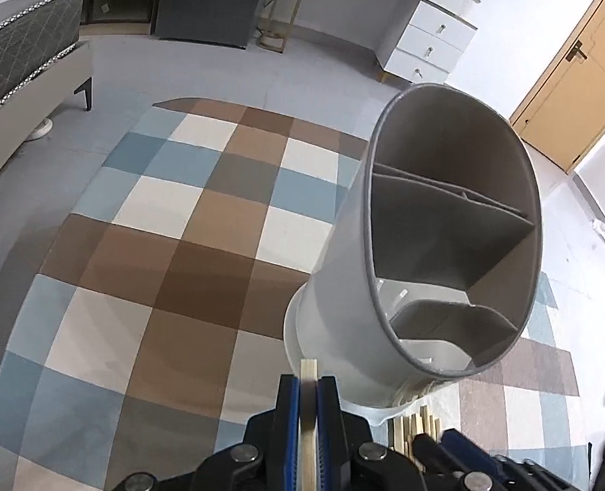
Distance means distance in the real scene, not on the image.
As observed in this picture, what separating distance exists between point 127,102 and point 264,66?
67.9cm

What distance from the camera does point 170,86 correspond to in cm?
108.6

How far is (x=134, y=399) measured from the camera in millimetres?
176

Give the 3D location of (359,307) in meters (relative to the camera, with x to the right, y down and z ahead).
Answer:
(0.023, 0.025, 0.134)

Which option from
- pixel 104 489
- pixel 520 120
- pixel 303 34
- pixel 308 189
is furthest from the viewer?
pixel 520 120

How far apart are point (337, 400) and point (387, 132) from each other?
0.358 feet

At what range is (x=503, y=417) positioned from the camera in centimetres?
24.4

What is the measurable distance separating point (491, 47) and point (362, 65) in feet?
3.130

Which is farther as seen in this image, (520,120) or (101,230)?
(520,120)

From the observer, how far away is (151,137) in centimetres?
33.2

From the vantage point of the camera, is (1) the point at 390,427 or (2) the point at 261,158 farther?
(2) the point at 261,158

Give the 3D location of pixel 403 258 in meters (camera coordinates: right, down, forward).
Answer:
(0.052, 0.006, 0.172)

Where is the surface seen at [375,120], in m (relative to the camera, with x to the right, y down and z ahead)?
(0.299, -0.536, 1.342)

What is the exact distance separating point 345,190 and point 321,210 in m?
0.049

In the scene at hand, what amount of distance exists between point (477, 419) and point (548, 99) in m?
2.789

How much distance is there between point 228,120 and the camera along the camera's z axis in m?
0.388

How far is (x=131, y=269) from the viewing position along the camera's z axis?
23.1 cm

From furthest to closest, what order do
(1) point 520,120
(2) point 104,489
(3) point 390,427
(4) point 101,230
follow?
(1) point 520,120, (4) point 101,230, (3) point 390,427, (2) point 104,489

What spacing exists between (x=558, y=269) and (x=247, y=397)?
4.959 feet

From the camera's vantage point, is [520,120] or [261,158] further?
[520,120]

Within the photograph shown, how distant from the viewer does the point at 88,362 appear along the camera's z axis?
0.179 meters

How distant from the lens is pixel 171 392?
0.186 meters

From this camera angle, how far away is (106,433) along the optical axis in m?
0.156
